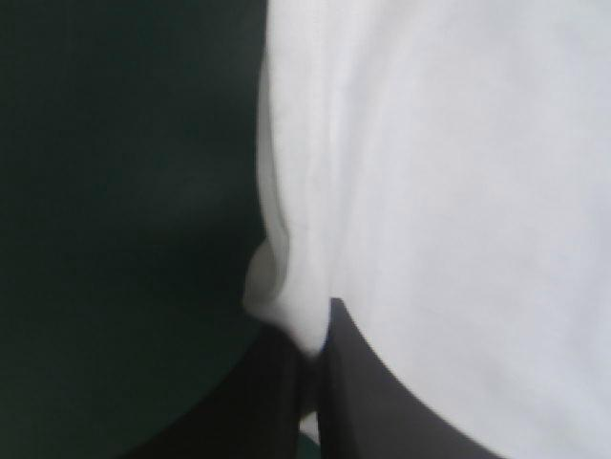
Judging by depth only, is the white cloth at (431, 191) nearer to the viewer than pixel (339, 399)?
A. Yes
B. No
B
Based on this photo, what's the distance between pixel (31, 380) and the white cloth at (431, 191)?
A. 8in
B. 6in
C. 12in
B
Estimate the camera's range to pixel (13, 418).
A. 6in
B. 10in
A
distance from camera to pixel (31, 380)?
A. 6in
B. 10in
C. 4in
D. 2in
A
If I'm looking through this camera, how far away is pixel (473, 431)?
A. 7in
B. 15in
A
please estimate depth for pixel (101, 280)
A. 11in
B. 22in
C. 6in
C
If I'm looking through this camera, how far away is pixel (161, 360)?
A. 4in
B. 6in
B
